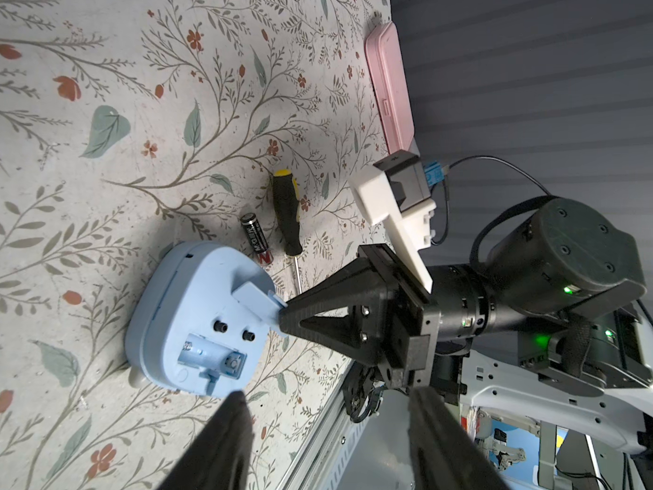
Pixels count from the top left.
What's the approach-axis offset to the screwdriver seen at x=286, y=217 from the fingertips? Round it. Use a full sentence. The screwdriver seen at x=286, y=217 lies ahead of the gripper tips, along the gripper axis, by 21 centimetres.
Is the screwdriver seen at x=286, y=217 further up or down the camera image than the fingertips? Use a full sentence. The screwdriver seen at x=286, y=217 is further up in the camera image.
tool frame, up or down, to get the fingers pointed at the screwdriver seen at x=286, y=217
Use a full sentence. To aim directly at the screwdriver seen at x=286, y=217, the end effector must shift, in its own frame, down.
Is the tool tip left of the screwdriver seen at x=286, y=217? no
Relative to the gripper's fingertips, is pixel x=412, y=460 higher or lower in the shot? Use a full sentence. In the shot, pixel x=412, y=460 appears lower than the gripper's fingertips.
